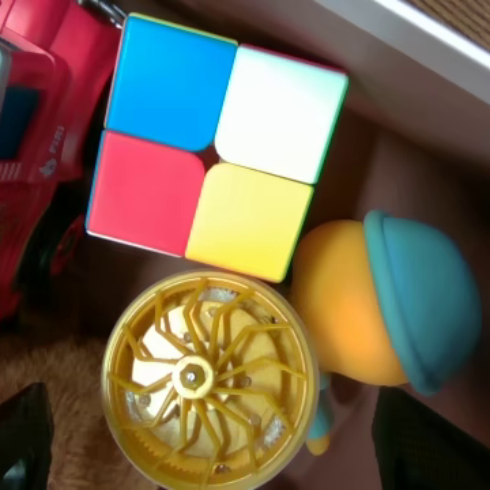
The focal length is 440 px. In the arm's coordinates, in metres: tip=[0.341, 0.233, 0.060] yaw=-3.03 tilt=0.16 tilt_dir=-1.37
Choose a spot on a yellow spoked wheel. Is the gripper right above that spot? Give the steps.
Yellow spoked wheel: at (210, 365)
Where the gripper would land: (216, 390)
Gap right in the image ≈ -0.002 m
Gap up in the image ≈ 0.004 m
Image right, in the arm's axes = (cos(yaw), sin(yaw)) = (cos(-3.03), sin(-3.03)) = (-0.994, -0.111)
Image up, in the arm's axes = (-sin(yaw), cos(yaw)) = (0.111, -0.994)
Move = gap right * image right + gap up * image up = -0.002 * (-0.994, -0.111) + 0.004 * (0.111, -0.994) = (0.002, -0.004) m
Target = tip + move = (0.341, 0.233) + (0.002, -0.004) = (0.343, 0.229) m
Length of the move = sqrt(0.002^2 + (-0.004)^2) = 0.004 m
Lined up (within 0.02 m)? 0.004 < 0.02, so yes
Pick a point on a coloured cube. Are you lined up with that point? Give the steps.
Coloured cube: at (149, 176)
Where the gripper would land: (216, 390)
Gap right in the image ≈ -0.016 m
Gap up in the image ≈ 0.046 m
Image right, in the arm's axes = (cos(yaw), sin(yaw)) = (cos(-3.03), sin(-3.03)) = (-0.994, -0.111)
Image up, in the arm's axes = (-sin(yaw), cos(yaw)) = (0.111, -0.994)
Move = gap right * image right + gap up * image up = -0.016 * (-0.994, -0.111) + 0.046 * (0.111, -0.994) = (0.021, -0.044) m
Target = tip + move = (0.341, 0.233) + (0.021, -0.044) = (0.362, 0.189) m
Length of the move = sqrt(0.021^2 + (-0.044)^2) = 0.049 m
Lined up (within 0.02 m)? 0.049 >= 0.02, so no
